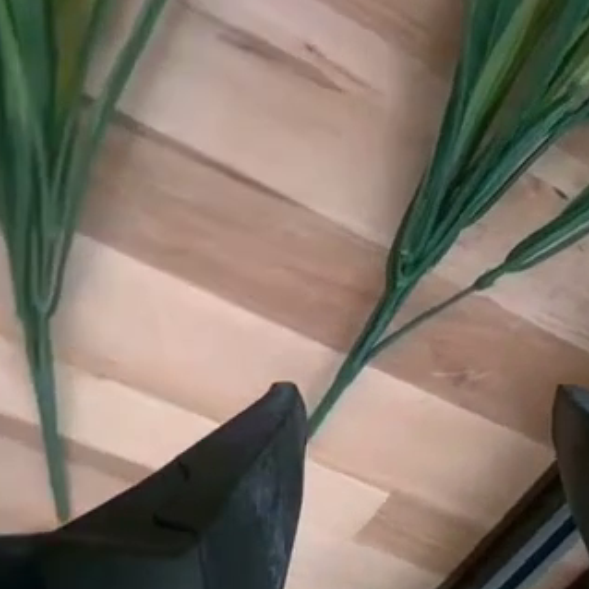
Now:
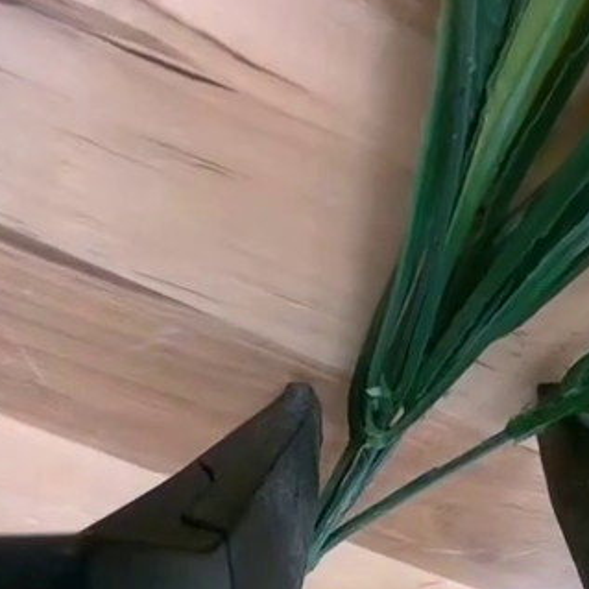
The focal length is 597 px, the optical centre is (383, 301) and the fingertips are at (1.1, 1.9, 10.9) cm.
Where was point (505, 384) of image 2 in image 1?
[473, 256]
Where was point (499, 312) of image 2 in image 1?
[469, 207]
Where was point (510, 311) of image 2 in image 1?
[475, 206]
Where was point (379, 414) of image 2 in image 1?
[405, 266]
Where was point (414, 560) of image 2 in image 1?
[413, 381]
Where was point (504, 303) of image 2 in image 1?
[472, 202]
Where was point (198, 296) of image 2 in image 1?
[313, 202]
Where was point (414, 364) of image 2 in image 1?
[427, 236]
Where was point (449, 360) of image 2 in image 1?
[445, 234]
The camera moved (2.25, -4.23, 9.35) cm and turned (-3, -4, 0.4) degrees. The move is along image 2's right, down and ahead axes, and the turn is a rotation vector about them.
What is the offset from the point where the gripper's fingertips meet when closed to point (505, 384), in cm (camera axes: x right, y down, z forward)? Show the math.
Match in image 1: (473, 256)
Lens distortion: small
With the camera's turn undone = (473, 256) rotated by (3, 4, -0.4) degrees = (516, 223)
Shift in y = 223 - 384 = -161 px
Pixels from centre = 223 - 301 = -78 px
Depth = (focal length * move down - pixels from centre * move ahead) / shift = (597 * (-4.23) - (-78) * 9.35) / (-161) = (-2525.31 - (-729.3)) / (-161) = -1796.01 / (-161) = 11.2 cm
Right of the camera = (x - centre x) * depth / focal length = (505 - 383) * 11.2 / 597 = 2.3 cm
Down from the camera = (y - centre y) * depth / focal length = (384 - 301) * 11.2 / 597 = 1.6 cm
From the fingertips = (right, down, depth) - fingertips = (2.3, 1.6, 11.2) - (1.1, 1.9, 10.9) = (1.2, -0.3, 0.3) cm
Between the fingers? yes
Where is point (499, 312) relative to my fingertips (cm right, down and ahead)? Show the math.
Match in image 1: (469, 207)
Lens distortion: small
With the camera's turn undone = (469, 207) rotated by (3, 4, -0.4) degrees = (512, 172)
Shift in y = 172 - 312 = -140 px
Pixels from centre = 172 - 301 = -129 px
Depth = (focal length * move down - pixels from centre * move ahead) / shift = (597 * (-4.23) - (-129) * 9.35) / (-140) = (-2525.31 - (-1206.15)) / (-140) = -1319.16 / (-140) = 9.4 cm
Right of the camera = (x - centre x) * depth / focal length = (499 - 383) * 9.4 / 597 = 1.8 cm
Down from the camera = (y - centre y) * depth / focal length = (312 - 301) * 9.4 / 597 = 0.2 cm
From the fingertips = (right, down, depth) - fingertips = (1.8, 0.2, 9.4) - (1.1, 1.9, 10.9) = (0.7, -1.7, -1.5) cm
Between the fingers? no
